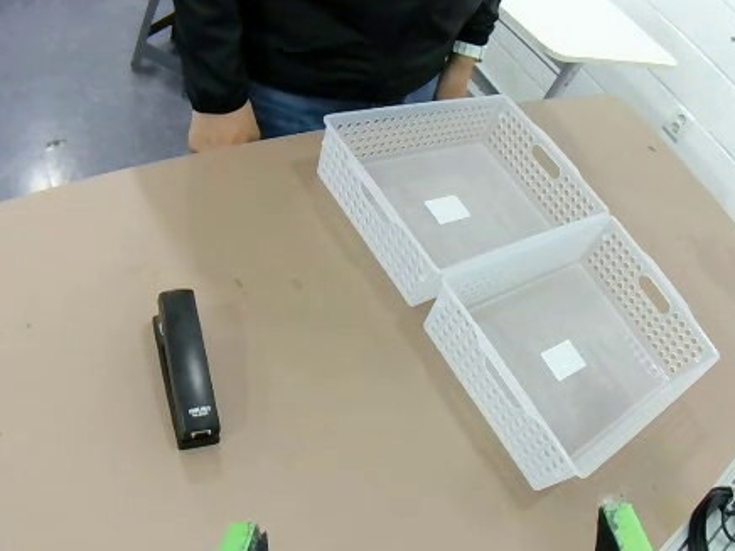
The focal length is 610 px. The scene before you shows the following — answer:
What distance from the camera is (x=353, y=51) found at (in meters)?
0.688

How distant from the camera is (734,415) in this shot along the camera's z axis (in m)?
0.680

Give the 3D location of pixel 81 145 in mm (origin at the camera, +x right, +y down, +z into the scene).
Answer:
(-886, -422, 1735)

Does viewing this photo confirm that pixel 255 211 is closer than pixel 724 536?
Yes

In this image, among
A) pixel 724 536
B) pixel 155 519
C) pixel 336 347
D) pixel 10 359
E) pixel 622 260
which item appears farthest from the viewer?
pixel 724 536

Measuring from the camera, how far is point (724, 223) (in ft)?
3.180

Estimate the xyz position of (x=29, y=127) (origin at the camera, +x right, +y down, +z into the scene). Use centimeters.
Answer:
(-108.1, -50.3, 172.2)

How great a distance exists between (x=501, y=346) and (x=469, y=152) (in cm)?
29.6

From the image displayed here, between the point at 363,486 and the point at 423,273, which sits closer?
the point at 363,486

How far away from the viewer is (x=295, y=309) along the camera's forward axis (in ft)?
1.787

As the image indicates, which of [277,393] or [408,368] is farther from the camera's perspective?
[408,368]

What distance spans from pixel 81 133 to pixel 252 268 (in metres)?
1.518

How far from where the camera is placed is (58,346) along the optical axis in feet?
1.464

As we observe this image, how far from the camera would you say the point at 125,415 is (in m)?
0.433

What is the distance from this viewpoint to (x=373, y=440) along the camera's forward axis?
492 mm

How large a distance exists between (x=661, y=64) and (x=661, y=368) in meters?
1.033

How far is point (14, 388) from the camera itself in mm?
413

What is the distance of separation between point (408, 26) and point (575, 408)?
46.8cm

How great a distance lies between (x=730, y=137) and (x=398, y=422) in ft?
6.474

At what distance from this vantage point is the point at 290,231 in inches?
23.48

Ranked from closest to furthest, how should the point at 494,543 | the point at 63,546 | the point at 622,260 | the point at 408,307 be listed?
the point at 63,546 → the point at 494,543 → the point at 408,307 → the point at 622,260

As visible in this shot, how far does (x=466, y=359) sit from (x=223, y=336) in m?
0.215

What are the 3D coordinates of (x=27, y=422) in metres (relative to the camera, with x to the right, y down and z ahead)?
(-0.258, 0.103, 0.402)
